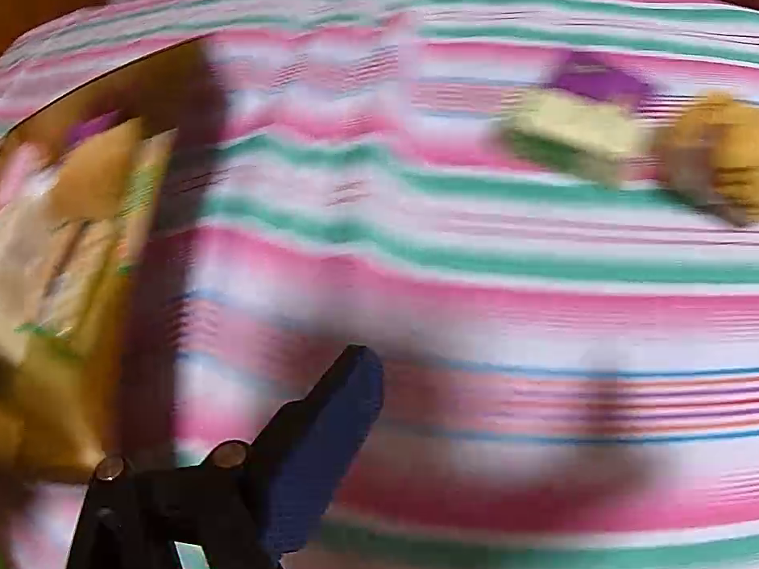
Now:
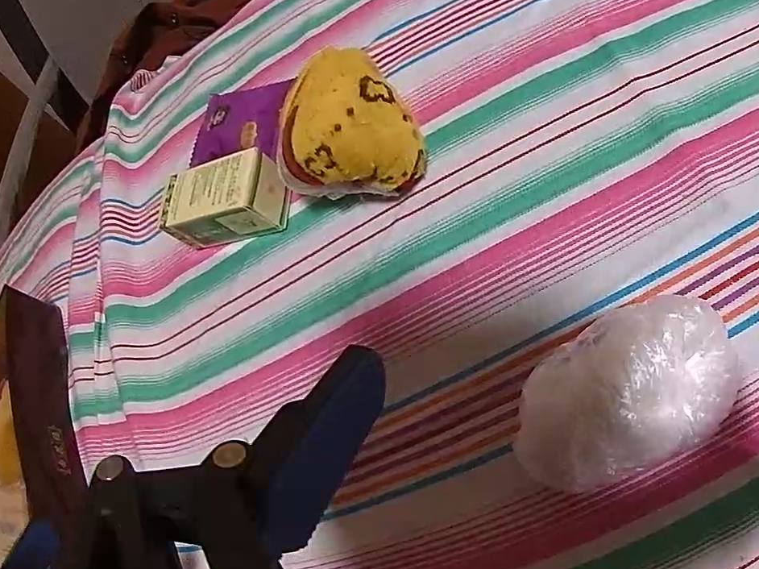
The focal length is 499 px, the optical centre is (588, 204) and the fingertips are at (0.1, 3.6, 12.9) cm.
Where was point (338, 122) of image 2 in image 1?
out of view
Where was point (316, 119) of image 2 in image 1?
[749, 146]
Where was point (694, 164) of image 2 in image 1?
out of view
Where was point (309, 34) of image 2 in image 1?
[656, 53]
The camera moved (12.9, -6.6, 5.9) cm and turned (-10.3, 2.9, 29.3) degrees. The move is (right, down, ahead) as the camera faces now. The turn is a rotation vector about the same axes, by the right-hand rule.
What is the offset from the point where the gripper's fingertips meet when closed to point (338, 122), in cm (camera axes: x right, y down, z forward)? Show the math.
Match in image 1: out of view, so can't triangulate
Depth by eye ≈ 15.8 cm
Right of the camera ≈ -8.8 cm
Down from the camera ≈ -2.9 cm
Offset = (right, down, depth) - fingertips = (-8.8, -2.9, 15.8) - (0.1, 3.6, 12.9) = (-8.9, -6.5, 2.9) cm
Between the fingers? no
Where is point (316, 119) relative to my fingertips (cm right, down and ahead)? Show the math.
Match in image 1: (749, 146)
Lens distortion: too large to triangulate
Depth by eye ≈ 15.9 cm
Right of the camera ≈ -9.8 cm
Down from the camera ≈ -3.1 cm
Offset = (right, down, depth) - fingertips = (-9.8, -3.1, 15.9) - (0.1, 3.6, 12.9) = (-9.9, -6.7, 3.0) cm
Between the fingers? no
